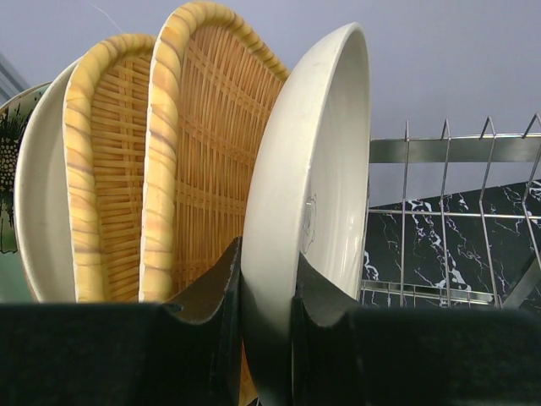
By how much does the camera's distance to the spot at pixel column 419, row 274 exceed its distance to the spot at pixel column 240, row 205?
A. 18.5 cm B. 37.3 cm C. 75.1 cm
=> B.
What's the distance to the spot at pixel column 53, row 28 from the camera position?
A. 40.2 cm B. 74.4 cm
=> A.
what's the real distance the spot at pixel column 240, row 205 to the spot at pixel column 53, row 28
A. 121.5 cm B. 68.5 cm C. 38.7 cm
=> C.
What's the distance to the spot at pixel column 314, row 251 from the camera position?
A. 34.2 cm B. 22.3 cm
=> B.
